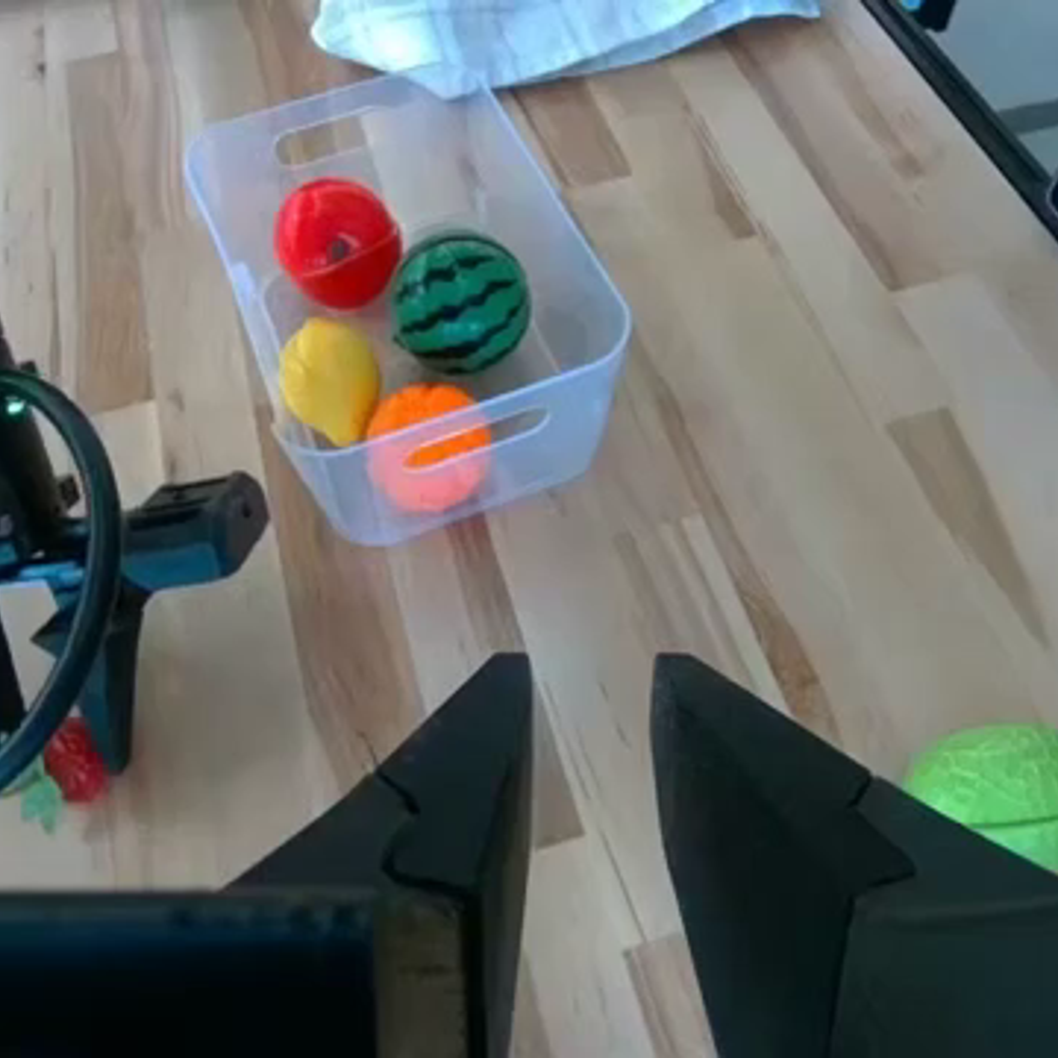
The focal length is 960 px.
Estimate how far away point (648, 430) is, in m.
0.429
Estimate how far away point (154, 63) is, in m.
0.583
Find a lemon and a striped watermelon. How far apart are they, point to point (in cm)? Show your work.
Lemon: pixel (327, 365), depth ≈ 38.9 cm
Striped watermelon: pixel (459, 289), depth ≈ 39.6 cm
Gap in the image plane ≈ 6.3 cm
Depth gap = 39.6 - 38.9 = 0.7 cm
Distance = sqrt(gap in the image plane^2 + depth gap^2) = sqrt(6.3^2 + 0.7^2) = 6.3 cm
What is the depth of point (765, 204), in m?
0.497
